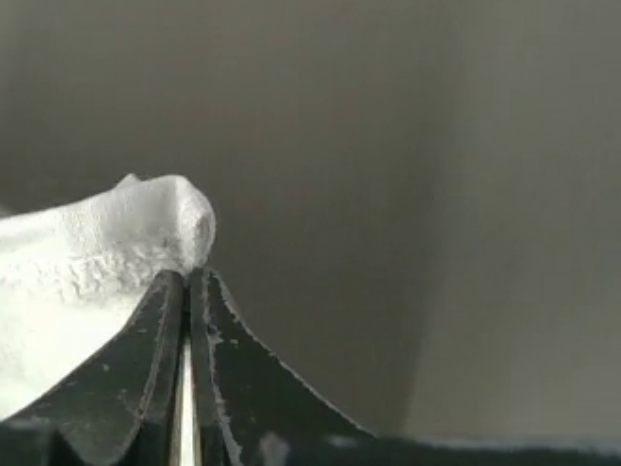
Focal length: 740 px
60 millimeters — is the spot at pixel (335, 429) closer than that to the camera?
No.
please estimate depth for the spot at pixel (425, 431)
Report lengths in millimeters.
266 millimeters.
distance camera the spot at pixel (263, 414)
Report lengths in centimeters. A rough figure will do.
8 centimeters.
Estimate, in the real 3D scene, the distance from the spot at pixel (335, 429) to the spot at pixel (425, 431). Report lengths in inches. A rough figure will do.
8 inches.
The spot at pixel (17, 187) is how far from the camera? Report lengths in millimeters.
318 millimeters.
